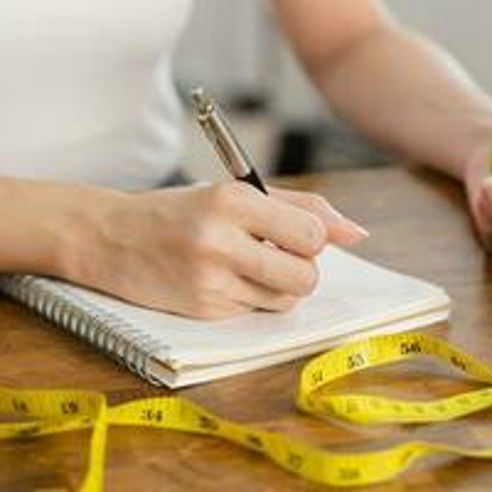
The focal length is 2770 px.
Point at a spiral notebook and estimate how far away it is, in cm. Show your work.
Pixel: (239, 335)
Opposite edges: (3, 291), (446, 311)
Span in the image = √((446 − 3)² + (311 − 291)²) = 443 px
Real span ≈ 20.6 cm
Distance from the camera = focal length × real span ÷ span in the image = 2770 × 20.6 ÷ 443 = 128.8 cm
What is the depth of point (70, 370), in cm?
126.3
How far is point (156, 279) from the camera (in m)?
1.317
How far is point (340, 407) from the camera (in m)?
1.198
